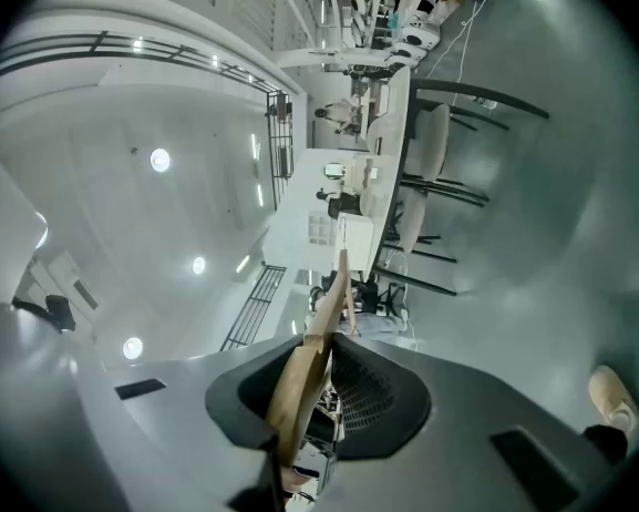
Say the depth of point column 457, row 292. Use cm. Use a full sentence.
Point column 457, row 292 is at a depth of 104.7 cm.
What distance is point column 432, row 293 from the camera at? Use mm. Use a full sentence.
Point column 432, row 293 lies at roughly 1409 mm from the camera.
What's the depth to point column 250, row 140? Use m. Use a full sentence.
The camera sees point column 250, row 140 at a depth of 6.589 m.
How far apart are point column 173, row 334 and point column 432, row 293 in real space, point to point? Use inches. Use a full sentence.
Between point column 173, row 334 and point column 432, row 293, the distance is 255.5 in.
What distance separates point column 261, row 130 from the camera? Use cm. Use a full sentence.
From the lens, point column 261, row 130 is about 696.0 cm away.
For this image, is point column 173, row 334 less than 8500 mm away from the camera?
yes
